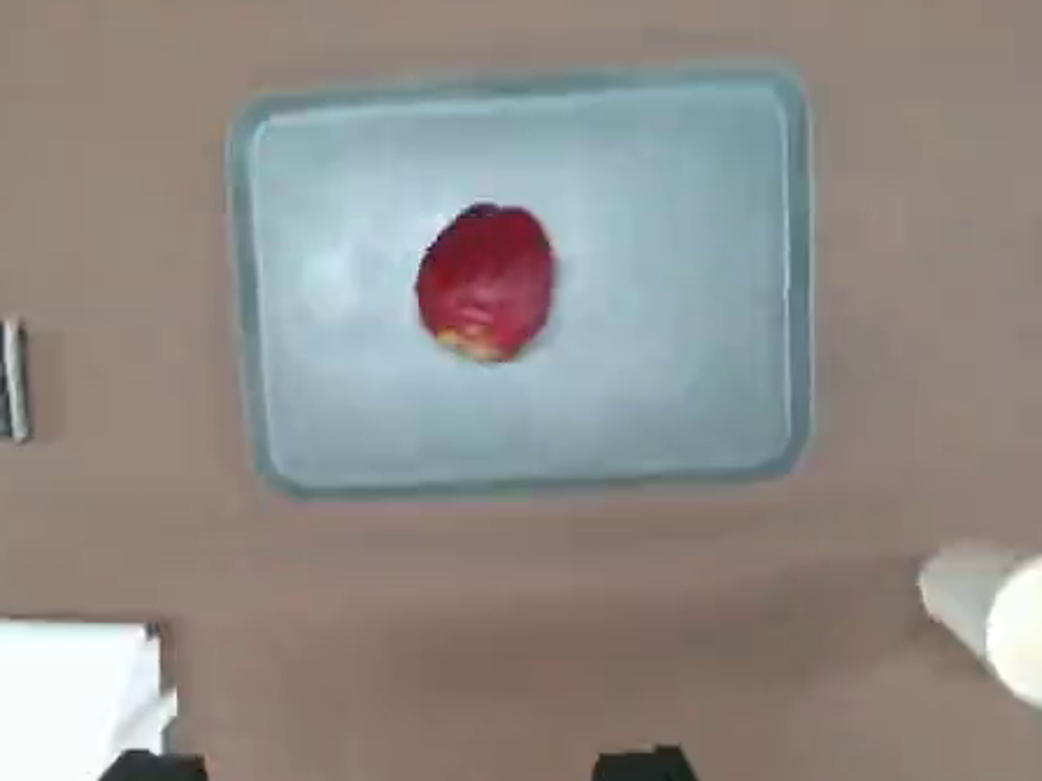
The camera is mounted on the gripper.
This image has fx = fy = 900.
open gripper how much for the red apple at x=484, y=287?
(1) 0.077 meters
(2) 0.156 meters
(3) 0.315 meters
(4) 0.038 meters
(1) 0.077 meters
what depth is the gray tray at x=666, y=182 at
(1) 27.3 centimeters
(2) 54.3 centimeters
(2) 54.3 centimeters
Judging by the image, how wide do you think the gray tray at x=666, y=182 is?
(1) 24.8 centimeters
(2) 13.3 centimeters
(1) 24.8 centimeters
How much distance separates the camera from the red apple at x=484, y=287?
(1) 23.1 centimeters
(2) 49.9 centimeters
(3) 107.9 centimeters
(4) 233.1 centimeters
(2) 49.9 centimeters
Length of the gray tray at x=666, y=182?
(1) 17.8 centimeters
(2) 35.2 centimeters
(2) 35.2 centimeters
